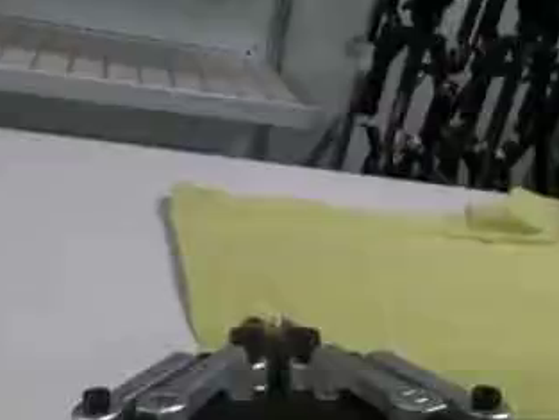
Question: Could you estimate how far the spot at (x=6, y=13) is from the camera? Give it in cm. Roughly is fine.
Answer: 117 centimetres

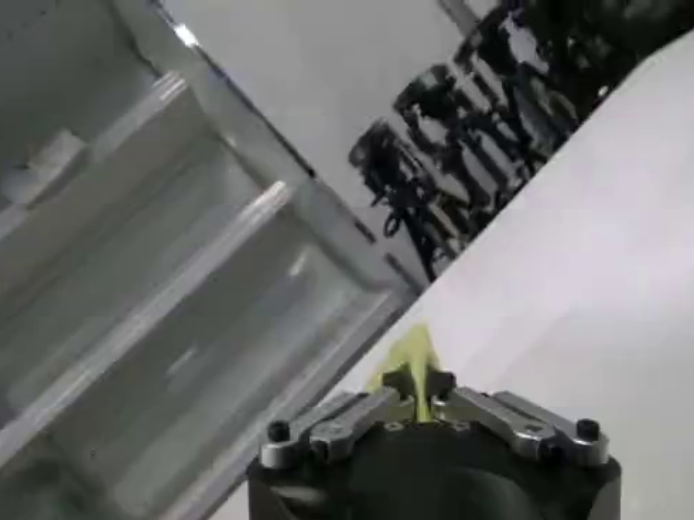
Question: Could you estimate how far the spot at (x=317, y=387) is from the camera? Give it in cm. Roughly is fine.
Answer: 103 centimetres

